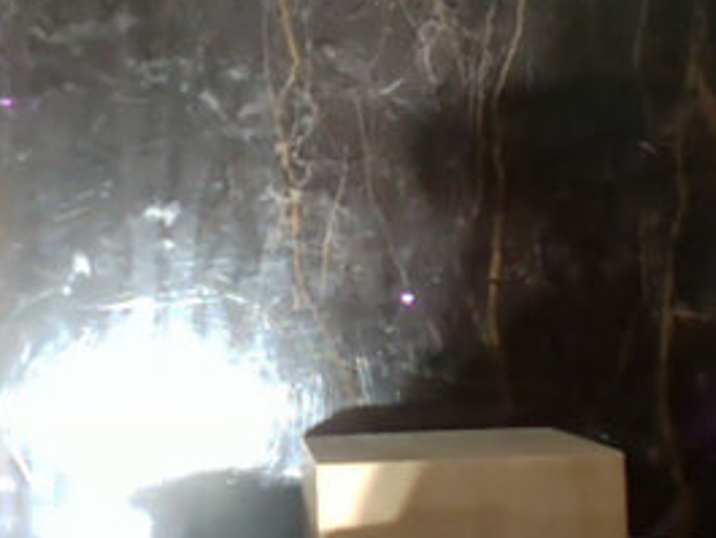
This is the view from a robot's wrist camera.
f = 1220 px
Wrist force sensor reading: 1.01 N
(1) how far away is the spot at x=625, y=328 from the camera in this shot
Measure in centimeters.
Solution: about 24.2cm
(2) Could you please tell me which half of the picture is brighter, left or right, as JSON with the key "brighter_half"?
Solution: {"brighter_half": "left"}
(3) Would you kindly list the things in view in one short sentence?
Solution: In view are a beige box-shaped object, a dark shiny surface with brownish and whitish veins, and a bright white glare.
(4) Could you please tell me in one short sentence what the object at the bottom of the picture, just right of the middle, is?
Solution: It is a plain beige, box-shaped object.
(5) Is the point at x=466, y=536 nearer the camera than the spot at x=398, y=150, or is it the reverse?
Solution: the point at x=466, y=536
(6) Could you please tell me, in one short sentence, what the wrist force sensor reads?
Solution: The wrist force sensor reads 1.01 N.
